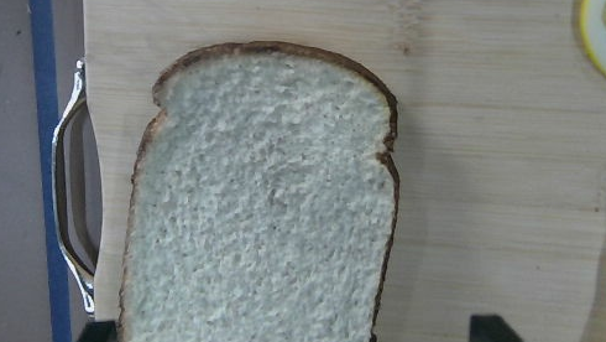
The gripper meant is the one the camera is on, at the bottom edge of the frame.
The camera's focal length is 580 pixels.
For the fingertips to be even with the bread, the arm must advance 5.6 cm.
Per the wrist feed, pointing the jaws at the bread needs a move up.
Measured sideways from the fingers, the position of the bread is 0.6 cm left.
